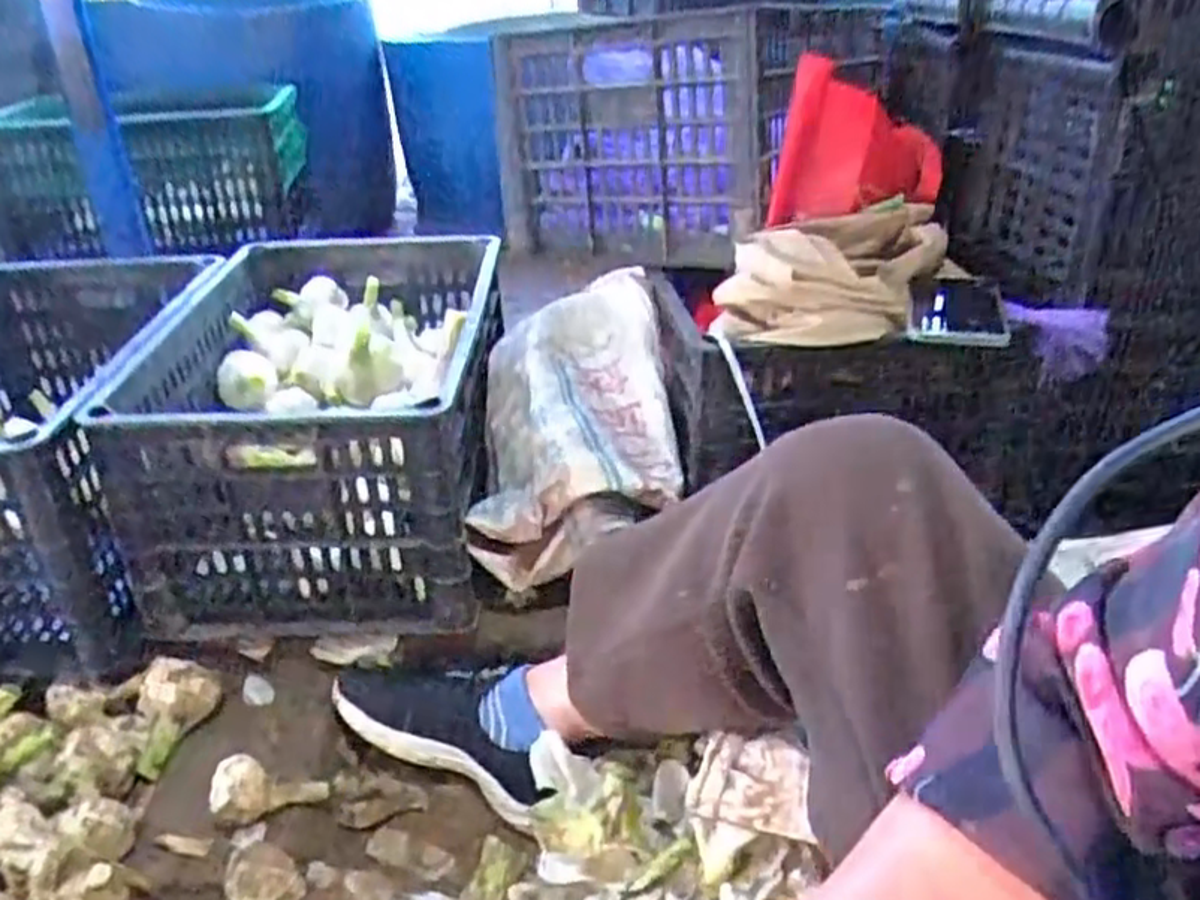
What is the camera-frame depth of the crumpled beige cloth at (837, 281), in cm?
88.8
